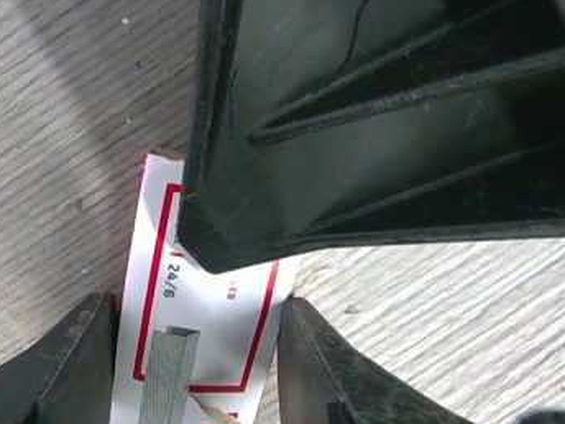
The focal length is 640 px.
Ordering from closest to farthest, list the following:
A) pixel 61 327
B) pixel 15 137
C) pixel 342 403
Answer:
pixel 342 403 → pixel 61 327 → pixel 15 137

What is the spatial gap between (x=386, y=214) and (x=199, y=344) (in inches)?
2.33

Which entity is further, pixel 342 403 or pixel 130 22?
pixel 130 22

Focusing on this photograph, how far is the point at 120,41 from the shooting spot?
0.136m

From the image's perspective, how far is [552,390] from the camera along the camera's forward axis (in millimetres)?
179

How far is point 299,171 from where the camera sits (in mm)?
103

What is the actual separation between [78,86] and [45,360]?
6.4 centimetres

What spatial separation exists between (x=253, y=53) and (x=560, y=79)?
0.039 metres

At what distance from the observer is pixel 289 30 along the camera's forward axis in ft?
0.286

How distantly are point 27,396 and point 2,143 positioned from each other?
0.071m

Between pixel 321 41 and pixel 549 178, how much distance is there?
0.113ft

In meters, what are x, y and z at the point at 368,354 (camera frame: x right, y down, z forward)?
(0.021, 0.036, 0.165)

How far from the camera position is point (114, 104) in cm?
13.8

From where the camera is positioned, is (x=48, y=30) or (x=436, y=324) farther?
(x=436, y=324)

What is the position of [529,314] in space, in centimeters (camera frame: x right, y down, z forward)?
(6.3, 2.6, 17.3)

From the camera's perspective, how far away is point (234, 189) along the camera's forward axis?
108 mm

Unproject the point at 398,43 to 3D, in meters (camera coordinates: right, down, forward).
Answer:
(0.015, -0.022, 0.086)

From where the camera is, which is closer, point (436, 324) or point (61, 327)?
point (61, 327)

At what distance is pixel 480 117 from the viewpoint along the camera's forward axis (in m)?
0.090

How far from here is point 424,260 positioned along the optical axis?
0.534 ft

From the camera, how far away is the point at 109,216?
0.143 meters

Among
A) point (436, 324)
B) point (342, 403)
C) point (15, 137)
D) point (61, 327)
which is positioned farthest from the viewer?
point (436, 324)
